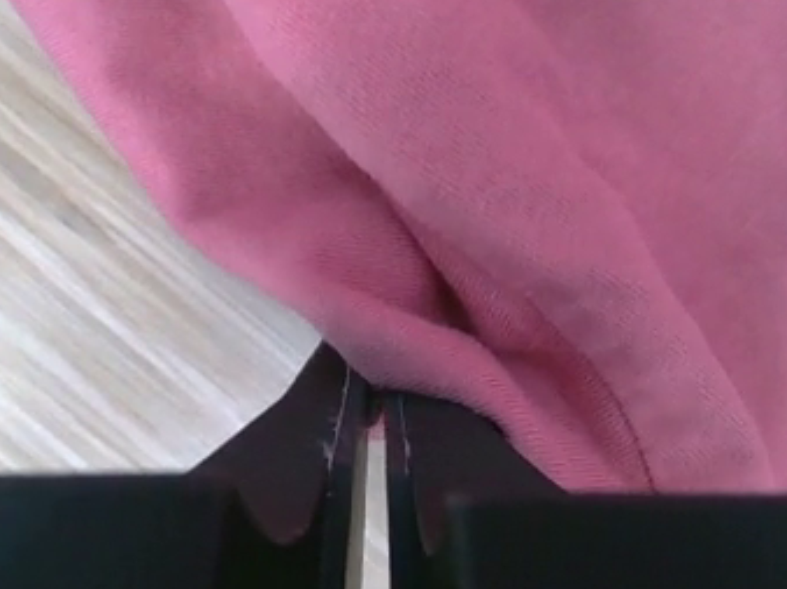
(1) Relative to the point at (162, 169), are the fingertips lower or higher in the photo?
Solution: lower
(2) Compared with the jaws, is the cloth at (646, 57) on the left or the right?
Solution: right
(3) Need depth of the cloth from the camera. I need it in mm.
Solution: 126 millimeters
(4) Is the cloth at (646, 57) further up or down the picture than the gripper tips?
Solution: up
